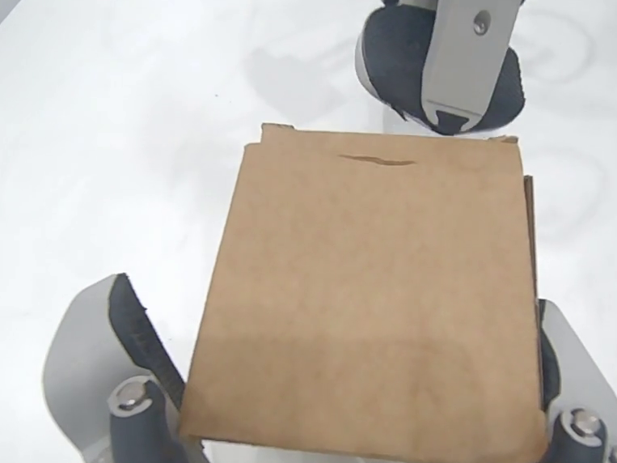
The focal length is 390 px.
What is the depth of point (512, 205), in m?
0.111
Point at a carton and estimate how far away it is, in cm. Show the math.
Position in the image: (383, 234)
Edge pixels: (211, 286), (535, 306)
Span in pixels = √((535 - 211)² + (306 - 286)²) = 325 px
Real span ≈ 8.4 cm
Depth = focal length × real span / span in pixels = 390 × 8.4 / 325 = 10.1 cm
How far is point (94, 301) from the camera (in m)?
0.090
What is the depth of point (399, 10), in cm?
13.8
